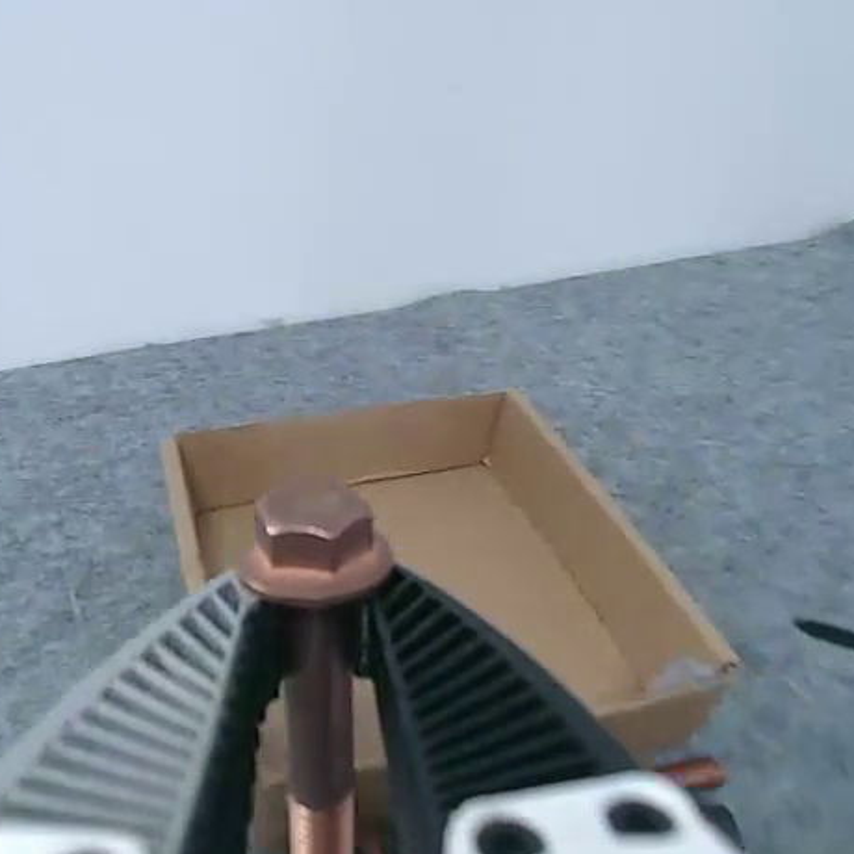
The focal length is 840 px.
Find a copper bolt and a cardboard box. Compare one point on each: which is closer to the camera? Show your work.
Copper bolt: at (320, 556), depth ≈ 10.6 cm
Cardboard box: at (485, 504), depth ≈ 36.2 cm
Depths: 10.6 < 36.2
Answer: copper bolt
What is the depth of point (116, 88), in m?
0.364
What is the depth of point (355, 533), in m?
0.108
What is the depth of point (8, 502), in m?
0.340
